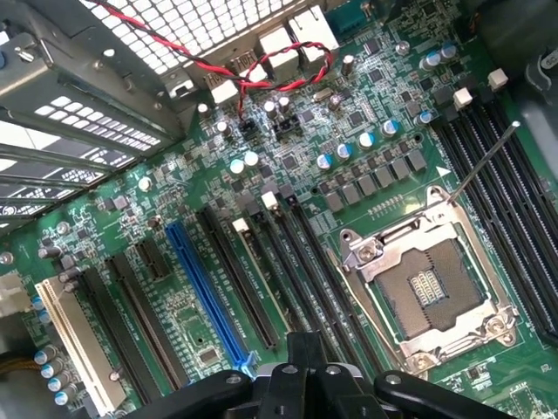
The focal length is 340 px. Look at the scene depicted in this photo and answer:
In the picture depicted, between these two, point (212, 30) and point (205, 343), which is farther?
point (205, 343)

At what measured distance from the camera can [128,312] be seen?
0.21 m

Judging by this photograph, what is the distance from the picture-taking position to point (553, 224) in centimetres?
19.1

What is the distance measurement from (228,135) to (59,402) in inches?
7.54

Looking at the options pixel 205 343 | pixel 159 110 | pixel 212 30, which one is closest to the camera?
pixel 212 30

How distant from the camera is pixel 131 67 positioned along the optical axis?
0.15 metres

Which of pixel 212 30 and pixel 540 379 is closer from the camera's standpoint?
pixel 212 30

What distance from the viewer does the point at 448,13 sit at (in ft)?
0.65

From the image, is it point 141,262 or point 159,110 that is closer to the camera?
point 159,110

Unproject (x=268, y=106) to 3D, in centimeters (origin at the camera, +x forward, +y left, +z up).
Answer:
(19.2, 0.6, 6.0)

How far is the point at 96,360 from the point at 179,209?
0.10m

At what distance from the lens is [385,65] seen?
0.657 feet

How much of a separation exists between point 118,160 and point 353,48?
0.500 feet

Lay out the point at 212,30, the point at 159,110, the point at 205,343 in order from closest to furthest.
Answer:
the point at 212,30 → the point at 159,110 → the point at 205,343

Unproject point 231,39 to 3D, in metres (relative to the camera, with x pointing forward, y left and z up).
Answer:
(0.168, 0.023, 0.086)

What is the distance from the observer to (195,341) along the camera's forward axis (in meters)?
0.21

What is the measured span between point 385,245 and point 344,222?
27mm

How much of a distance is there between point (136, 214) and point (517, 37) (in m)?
0.23

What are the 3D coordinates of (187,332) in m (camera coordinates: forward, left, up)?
(0.210, 0.056, -0.073)

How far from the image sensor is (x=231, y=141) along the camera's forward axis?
0.21 m

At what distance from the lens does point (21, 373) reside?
20.4 cm

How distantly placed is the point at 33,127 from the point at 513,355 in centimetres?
26.5

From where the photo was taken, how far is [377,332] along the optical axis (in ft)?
0.67
